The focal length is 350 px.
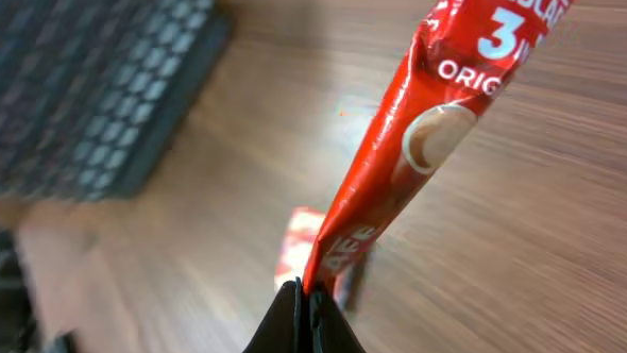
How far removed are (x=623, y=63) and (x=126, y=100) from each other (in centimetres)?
47.9

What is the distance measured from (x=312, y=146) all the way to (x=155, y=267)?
0.256m

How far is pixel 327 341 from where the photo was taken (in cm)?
6.2

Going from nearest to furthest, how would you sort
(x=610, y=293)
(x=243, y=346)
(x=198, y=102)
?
(x=610, y=293) < (x=243, y=346) < (x=198, y=102)

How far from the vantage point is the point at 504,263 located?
0.228 metres

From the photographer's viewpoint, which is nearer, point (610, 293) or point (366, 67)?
point (610, 293)

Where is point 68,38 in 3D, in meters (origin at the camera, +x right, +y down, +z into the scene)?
(-0.257, -0.144, 0.349)

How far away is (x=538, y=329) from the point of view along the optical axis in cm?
20.8

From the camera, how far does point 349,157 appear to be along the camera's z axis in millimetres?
317

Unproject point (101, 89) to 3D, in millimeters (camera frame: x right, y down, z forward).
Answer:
(-250, -102, 396)

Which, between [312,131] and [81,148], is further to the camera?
[81,148]

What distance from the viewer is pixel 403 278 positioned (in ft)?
0.853

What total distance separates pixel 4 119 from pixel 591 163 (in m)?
0.510

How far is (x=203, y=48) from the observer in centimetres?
47.0

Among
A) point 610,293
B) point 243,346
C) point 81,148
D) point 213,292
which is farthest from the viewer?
point 81,148

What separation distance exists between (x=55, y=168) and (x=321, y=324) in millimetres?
456

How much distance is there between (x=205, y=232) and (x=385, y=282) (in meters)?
0.220

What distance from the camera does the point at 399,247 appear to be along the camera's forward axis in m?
0.268

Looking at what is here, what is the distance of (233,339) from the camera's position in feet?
1.077

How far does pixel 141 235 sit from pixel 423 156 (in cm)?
47.5

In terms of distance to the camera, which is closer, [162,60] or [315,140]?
[315,140]

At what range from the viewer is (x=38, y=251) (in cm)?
63.3

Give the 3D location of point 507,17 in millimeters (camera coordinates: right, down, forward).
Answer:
(33, -27, 58)
